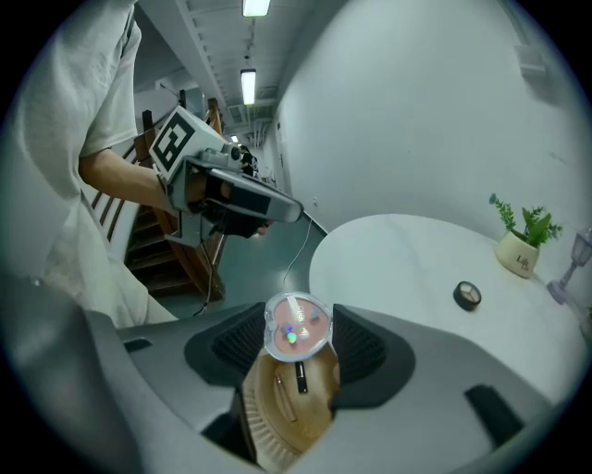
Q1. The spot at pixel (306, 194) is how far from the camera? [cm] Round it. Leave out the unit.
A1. 210

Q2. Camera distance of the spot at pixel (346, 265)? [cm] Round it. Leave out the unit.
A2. 26

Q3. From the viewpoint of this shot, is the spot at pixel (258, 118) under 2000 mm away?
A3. No.

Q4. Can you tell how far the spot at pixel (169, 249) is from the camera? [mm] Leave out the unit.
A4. 1154

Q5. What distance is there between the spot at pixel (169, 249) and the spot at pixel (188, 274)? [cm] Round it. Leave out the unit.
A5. 62

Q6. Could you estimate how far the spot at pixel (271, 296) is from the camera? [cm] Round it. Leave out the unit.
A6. 109

